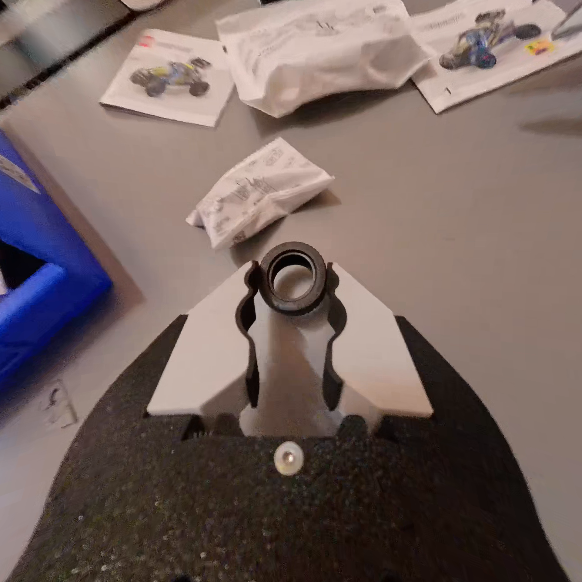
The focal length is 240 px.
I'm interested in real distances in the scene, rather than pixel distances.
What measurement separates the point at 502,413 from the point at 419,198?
148 millimetres

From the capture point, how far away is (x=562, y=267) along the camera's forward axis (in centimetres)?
15.7

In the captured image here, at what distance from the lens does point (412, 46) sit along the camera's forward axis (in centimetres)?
18.5

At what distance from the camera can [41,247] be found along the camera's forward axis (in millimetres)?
142

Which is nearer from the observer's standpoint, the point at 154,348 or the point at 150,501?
the point at 150,501

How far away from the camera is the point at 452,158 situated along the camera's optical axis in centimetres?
18.7

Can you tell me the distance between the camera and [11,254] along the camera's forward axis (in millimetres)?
189

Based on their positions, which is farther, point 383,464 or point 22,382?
point 22,382

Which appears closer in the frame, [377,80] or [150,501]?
[150,501]

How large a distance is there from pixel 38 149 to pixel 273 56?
25.8 centimetres

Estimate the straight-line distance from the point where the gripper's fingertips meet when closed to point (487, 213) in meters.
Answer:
0.146

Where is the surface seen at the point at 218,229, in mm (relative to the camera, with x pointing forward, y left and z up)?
(158, 47, 40)

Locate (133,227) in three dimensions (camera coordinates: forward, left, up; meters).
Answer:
(0.211, 0.136, 0.055)

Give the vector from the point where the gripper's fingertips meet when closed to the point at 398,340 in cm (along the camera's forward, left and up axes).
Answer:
(-6.9, -3.7, -3.1)

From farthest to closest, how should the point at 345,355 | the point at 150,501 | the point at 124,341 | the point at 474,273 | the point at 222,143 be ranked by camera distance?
the point at 222,143, the point at 124,341, the point at 474,273, the point at 345,355, the point at 150,501

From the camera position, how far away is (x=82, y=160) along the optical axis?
23.9cm

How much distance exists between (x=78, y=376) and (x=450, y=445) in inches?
9.26

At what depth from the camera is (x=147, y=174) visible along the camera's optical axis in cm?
22.4

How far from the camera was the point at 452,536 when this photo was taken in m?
0.041

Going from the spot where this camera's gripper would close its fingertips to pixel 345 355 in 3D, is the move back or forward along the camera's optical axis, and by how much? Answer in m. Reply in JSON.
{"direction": "back", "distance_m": 0.075}

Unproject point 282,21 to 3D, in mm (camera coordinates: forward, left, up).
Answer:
(244, 8, 269)

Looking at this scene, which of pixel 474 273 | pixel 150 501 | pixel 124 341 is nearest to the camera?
pixel 150 501

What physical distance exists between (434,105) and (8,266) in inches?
14.02

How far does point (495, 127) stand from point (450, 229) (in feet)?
0.311

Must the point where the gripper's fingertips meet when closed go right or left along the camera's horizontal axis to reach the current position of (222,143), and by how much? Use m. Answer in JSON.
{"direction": "left", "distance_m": 0.062}

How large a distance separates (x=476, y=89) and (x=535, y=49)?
61mm

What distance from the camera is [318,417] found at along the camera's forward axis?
0.155m
